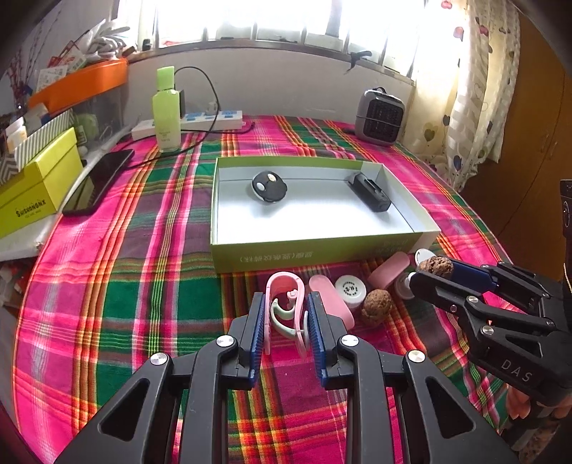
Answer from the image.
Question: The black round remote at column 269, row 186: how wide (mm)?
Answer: 40

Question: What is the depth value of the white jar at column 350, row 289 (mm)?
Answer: 164

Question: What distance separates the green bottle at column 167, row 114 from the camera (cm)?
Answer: 28

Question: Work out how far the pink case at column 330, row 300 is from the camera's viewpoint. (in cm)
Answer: 15

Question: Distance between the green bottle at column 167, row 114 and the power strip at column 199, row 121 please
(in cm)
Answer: 11

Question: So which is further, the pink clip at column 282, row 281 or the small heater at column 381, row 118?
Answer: small heater

